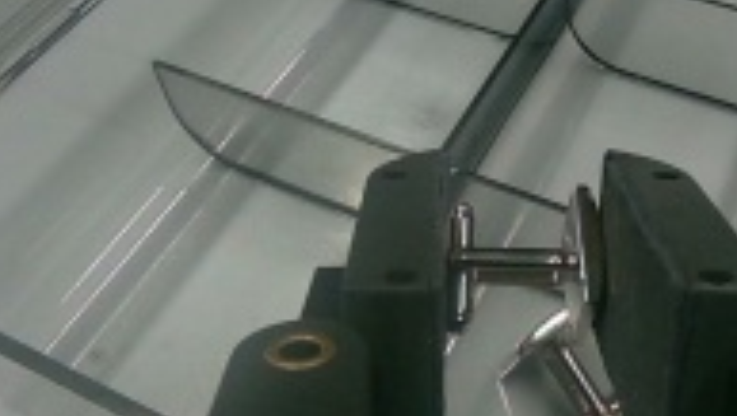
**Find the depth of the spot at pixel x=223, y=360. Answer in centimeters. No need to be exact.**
Approximately 15 cm.

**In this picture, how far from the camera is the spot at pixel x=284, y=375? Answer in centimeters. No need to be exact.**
Its depth is about 7 cm.

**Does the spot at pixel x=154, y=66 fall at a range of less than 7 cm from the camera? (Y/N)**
N

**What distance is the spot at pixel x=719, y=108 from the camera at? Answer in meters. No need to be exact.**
It's about 0.17 m away.

